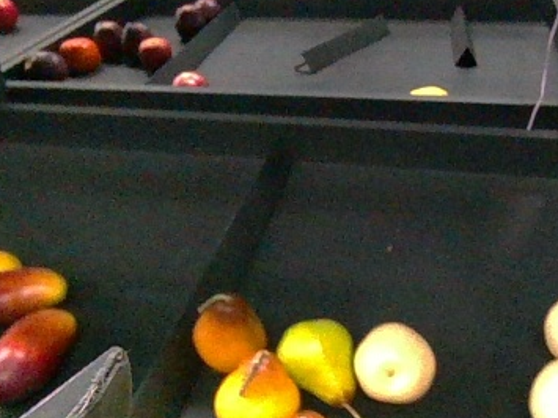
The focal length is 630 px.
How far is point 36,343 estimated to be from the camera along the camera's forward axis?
0.650 m

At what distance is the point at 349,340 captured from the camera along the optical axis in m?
0.643

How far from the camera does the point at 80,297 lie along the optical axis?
0.767 metres

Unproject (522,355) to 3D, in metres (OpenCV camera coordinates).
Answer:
(0.262, 0.158, 0.647)

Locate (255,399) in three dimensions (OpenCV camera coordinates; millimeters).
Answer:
(-21, 173, 564)

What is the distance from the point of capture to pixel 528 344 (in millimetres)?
661

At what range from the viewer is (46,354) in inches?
25.44

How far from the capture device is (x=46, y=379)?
63.8 cm

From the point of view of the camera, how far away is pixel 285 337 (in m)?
0.640

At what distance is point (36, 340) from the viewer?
2.138 feet

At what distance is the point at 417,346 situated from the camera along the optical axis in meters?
0.601
